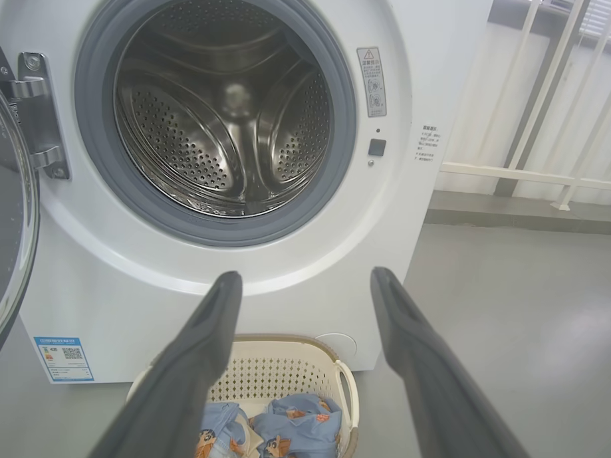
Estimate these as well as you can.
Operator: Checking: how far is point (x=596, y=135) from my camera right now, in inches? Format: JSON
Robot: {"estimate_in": 59.0}
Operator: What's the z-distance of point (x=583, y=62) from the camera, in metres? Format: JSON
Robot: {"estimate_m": 1.367}
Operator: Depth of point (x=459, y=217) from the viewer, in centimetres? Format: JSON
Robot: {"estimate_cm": 145.9}
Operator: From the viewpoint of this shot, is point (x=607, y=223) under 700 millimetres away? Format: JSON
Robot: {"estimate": false}
